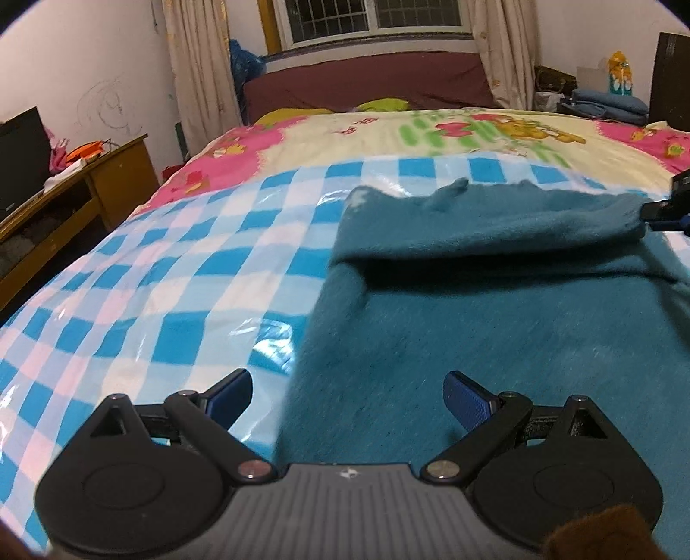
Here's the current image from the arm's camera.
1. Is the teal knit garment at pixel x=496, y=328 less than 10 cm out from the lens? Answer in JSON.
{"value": false}
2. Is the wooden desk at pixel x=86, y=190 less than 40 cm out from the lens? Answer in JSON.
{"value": false}
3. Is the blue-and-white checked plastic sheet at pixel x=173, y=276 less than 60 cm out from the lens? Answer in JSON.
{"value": true}
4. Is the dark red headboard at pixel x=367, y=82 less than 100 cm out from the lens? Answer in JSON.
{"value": false}
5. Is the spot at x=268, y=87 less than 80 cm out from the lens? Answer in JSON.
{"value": false}
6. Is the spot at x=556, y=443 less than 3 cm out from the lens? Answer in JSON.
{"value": false}
